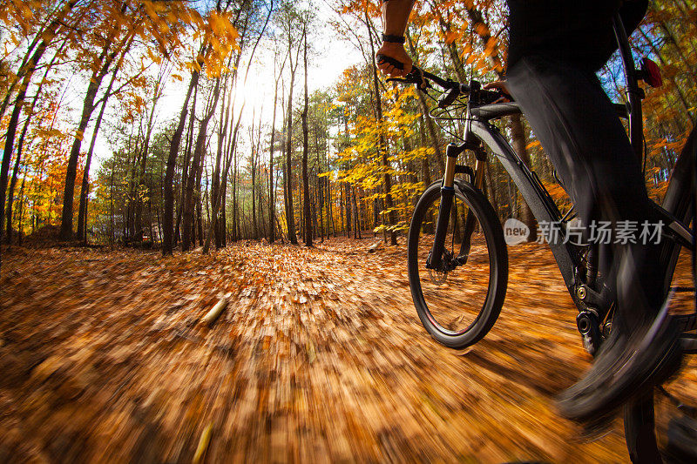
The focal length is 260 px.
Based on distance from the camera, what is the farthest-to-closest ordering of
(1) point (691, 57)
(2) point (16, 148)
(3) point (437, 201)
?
(2) point (16, 148) > (1) point (691, 57) > (3) point (437, 201)

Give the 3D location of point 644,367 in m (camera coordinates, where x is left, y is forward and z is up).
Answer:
(-0.67, 0.60, -0.31)

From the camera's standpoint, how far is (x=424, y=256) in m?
2.40

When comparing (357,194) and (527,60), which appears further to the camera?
(357,194)

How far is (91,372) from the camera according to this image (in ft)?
4.29

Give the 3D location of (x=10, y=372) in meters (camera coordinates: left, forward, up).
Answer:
(1.69, 1.31, -0.70)

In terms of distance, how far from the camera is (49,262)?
6605mm

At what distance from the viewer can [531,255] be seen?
4.37 meters

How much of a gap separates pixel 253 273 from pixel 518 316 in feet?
12.6

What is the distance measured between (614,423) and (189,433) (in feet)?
4.15

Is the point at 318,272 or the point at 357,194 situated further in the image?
the point at 357,194

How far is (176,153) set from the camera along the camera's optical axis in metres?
9.32

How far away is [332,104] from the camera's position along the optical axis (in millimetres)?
9992

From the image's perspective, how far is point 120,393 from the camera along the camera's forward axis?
1.15 m

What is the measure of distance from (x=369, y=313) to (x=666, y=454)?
165 cm

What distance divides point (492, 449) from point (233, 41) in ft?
11.5

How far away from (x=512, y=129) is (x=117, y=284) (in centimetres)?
793

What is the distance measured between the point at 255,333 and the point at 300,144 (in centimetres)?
2636

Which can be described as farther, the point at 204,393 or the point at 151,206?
the point at 151,206

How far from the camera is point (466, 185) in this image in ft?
5.08

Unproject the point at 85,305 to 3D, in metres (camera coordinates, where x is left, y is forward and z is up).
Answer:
(2.53, 2.54, -0.71)

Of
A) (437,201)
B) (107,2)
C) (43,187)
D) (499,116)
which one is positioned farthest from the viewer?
(43,187)

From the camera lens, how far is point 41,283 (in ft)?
12.4
